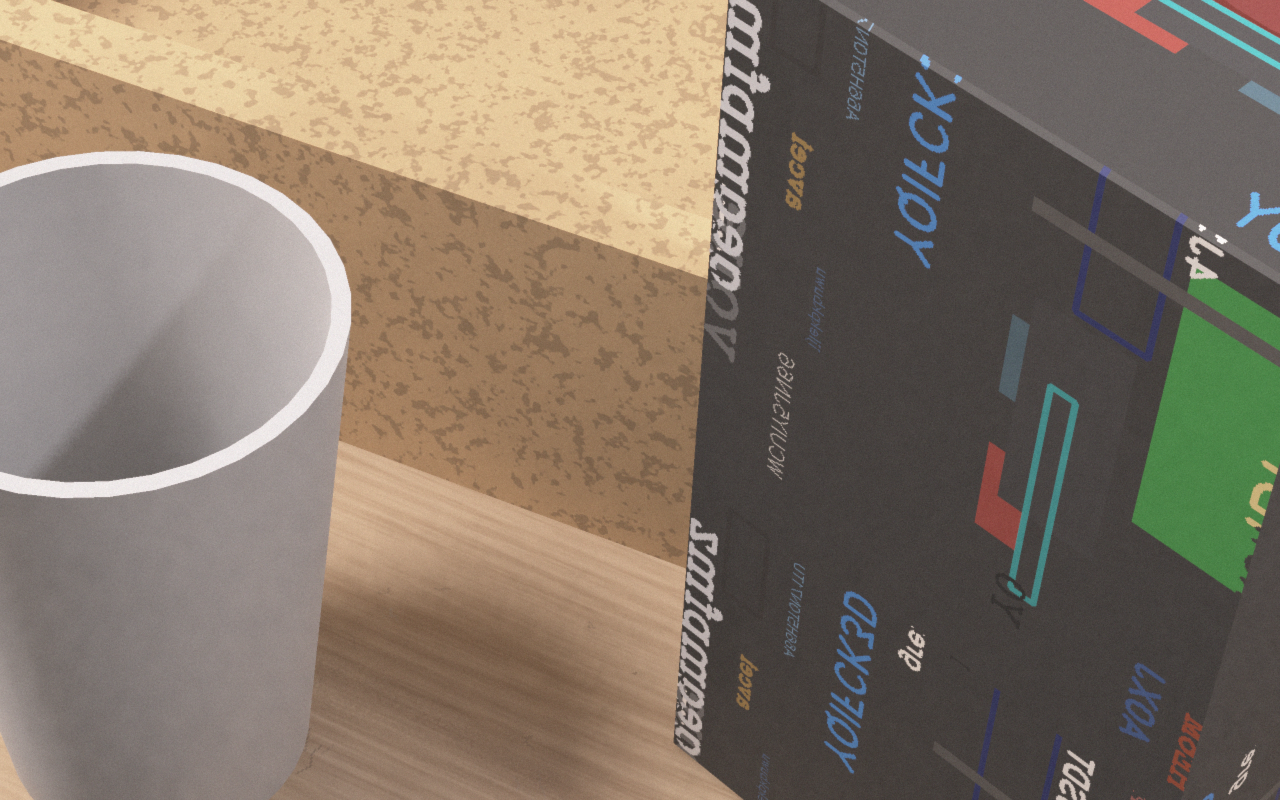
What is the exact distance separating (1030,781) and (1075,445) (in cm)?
7.1

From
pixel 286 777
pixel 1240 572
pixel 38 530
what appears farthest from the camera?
pixel 286 777

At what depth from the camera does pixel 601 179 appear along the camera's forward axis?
23.69 inches

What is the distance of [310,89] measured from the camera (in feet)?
1.665

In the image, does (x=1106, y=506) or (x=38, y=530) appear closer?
(x=1106, y=506)

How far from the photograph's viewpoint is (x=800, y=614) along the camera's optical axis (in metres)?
0.449

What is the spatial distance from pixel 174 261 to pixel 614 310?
0.077m

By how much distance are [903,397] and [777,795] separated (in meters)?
0.109

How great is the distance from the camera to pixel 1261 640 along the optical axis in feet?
1.268

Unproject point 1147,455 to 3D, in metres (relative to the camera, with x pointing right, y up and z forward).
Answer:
(0.066, -0.007, 0.367)

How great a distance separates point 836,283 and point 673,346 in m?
0.097

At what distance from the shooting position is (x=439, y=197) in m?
0.492

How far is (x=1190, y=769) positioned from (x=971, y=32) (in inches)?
4.31

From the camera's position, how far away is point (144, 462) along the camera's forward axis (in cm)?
49.2

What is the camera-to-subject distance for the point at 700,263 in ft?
1.573

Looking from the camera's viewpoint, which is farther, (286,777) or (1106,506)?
(286,777)

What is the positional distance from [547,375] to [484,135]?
0.114 m

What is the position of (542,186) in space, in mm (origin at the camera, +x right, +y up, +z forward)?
(-17, 37, 492)

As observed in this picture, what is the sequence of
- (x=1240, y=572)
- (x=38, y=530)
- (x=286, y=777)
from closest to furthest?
(x=1240, y=572), (x=38, y=530), (x=286, y=777)

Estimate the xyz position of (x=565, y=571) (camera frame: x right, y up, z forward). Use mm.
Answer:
(-14, -32, 529)

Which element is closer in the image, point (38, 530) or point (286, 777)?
point (38, 530)

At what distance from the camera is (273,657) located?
45.7 cm

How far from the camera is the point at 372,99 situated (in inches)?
24.30
